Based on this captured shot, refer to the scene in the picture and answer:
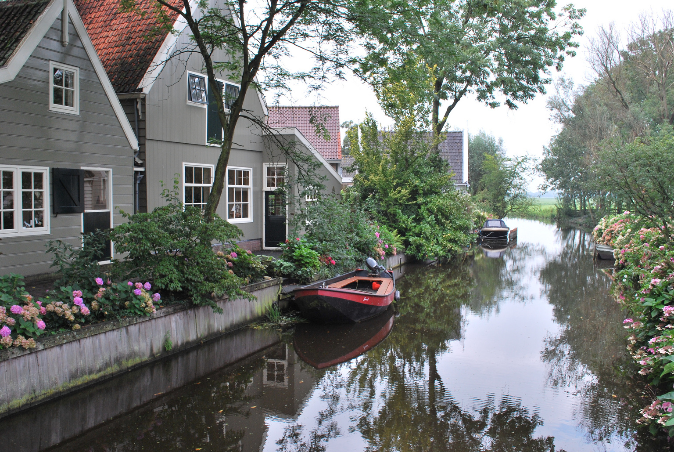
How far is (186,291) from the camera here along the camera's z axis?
8822 millimetres

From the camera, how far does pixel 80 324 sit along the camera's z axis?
268 inches

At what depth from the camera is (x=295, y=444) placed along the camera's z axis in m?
5.83

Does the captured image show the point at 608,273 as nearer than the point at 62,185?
No

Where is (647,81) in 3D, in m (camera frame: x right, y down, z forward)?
(22.22, -10.28, 36.25)

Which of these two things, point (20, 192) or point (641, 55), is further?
point (641, 55)

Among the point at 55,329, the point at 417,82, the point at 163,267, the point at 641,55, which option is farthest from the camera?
the point at 641,55

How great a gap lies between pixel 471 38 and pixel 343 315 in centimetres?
1591

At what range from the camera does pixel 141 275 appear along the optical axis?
8.24m

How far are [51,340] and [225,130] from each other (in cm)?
563

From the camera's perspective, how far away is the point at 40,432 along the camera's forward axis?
5.75 meters

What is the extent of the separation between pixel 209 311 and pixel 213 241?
5476 mm

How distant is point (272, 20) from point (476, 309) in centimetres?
880

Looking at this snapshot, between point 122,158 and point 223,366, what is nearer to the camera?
point 223,366

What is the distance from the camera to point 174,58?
13418 millimetres

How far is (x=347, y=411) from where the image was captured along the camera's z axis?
6.80 metres

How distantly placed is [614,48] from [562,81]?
49.7 ft

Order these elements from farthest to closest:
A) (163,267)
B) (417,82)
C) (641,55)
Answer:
(641,55) > (417,82) > (163,267)

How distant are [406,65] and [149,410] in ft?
28.0

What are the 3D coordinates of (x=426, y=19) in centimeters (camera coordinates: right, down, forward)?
(199, -460, 1130)

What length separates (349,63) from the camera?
452 inches

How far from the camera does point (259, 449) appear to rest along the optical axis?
567 centimetres

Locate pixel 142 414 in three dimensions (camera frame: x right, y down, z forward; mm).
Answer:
(-2491, 2415, 6468)
